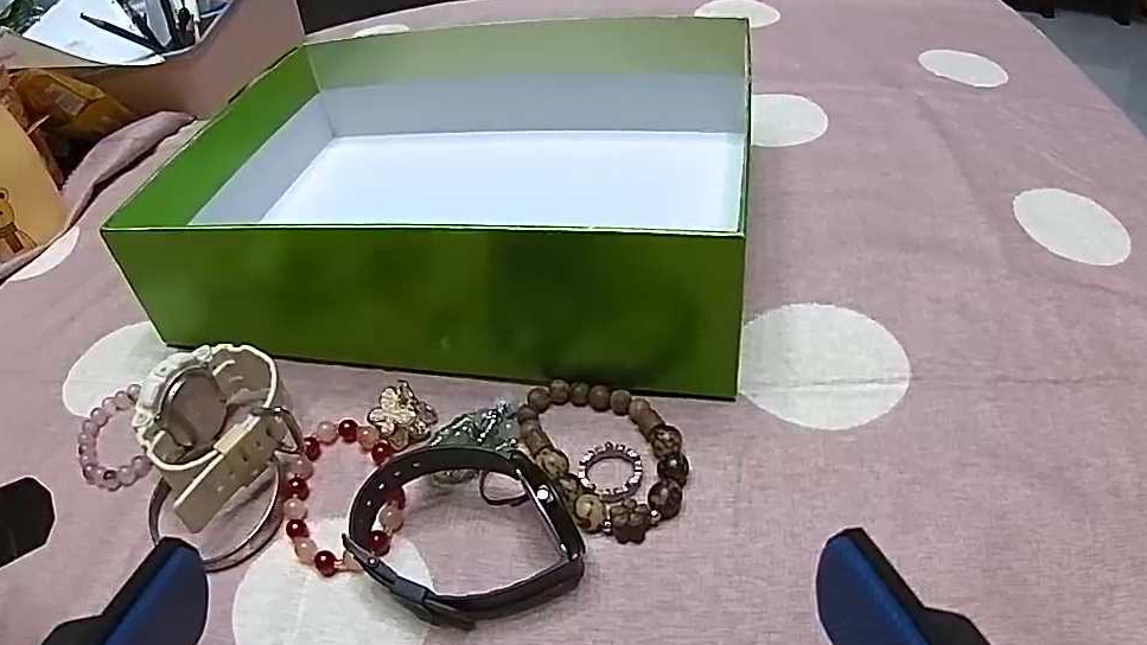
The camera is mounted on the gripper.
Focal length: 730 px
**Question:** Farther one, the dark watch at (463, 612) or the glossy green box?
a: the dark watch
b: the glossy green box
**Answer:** b: the glossy green box

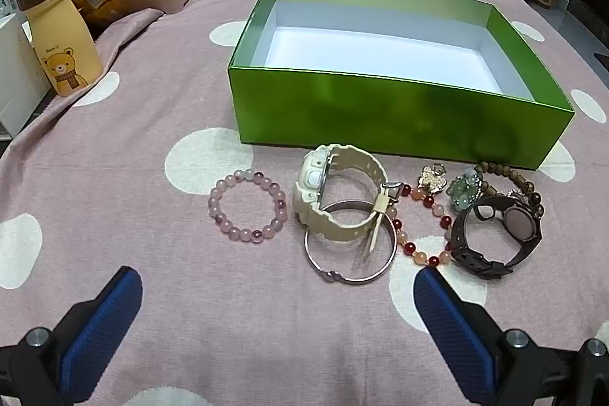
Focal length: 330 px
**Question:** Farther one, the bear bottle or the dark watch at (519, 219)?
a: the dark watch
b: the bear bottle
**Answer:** b: the bear bottle

